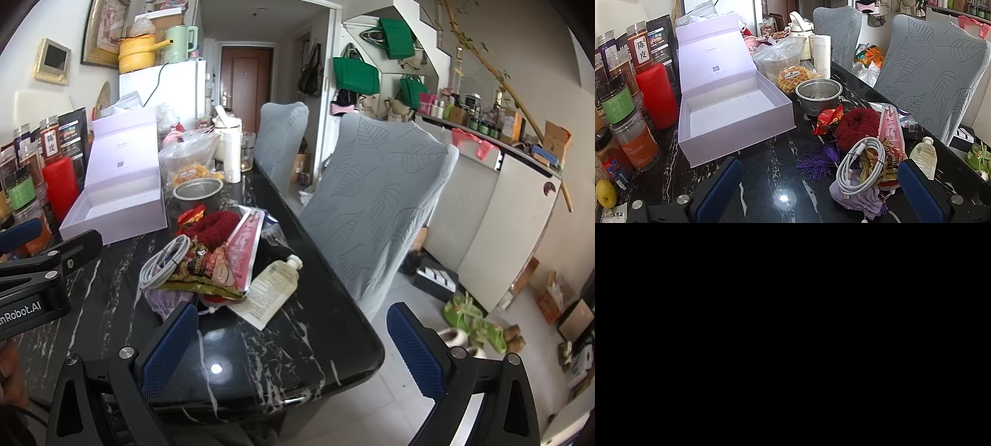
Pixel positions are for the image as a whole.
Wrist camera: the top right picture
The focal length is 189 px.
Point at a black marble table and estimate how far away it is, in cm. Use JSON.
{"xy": [788, 218], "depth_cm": 20.6}
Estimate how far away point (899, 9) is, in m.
2.104
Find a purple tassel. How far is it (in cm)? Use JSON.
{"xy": [820, 161], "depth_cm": 29.2}
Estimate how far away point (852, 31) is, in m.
0.752
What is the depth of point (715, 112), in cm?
41.4
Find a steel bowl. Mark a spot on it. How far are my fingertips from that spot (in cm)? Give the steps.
Where the fingertips would meet: at (817, 152), depth: about 13.1 cm
Steel bowl: at (819, 92), depth: about 43.8 cm
Forward = object depth - fingertip depth = 43.8 - 13.1 = 30.7 cm
Right of the fingertips: about 0.3 cm
Down from the fingertips: about -6.0 cm
Total distance = sqrt(forward^2 + right^2 + down^2) = sqrt(30.7^2 + 0.3^2 + (-6.0)^2) = 31.3 cm
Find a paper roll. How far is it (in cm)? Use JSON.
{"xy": [822, 56], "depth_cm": 52.9}
